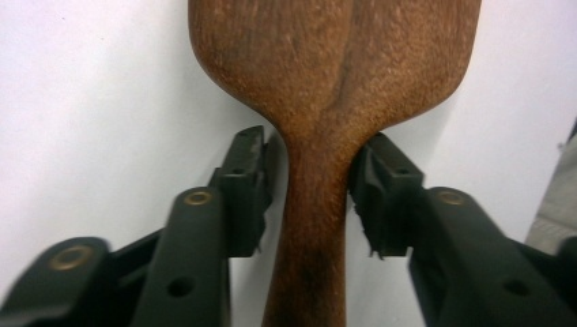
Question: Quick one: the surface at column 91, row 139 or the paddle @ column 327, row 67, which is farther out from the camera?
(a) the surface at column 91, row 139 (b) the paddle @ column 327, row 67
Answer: a

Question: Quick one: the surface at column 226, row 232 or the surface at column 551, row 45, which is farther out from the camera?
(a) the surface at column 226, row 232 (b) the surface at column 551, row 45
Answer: b

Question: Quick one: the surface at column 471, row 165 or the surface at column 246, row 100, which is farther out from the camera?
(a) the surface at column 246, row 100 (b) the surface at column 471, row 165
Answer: b

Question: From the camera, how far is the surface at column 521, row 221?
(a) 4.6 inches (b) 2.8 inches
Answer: a

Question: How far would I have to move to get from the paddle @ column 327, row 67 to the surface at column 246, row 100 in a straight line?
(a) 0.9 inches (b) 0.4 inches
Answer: a

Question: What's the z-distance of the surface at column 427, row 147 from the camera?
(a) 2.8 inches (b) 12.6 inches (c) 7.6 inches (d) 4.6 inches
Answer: d

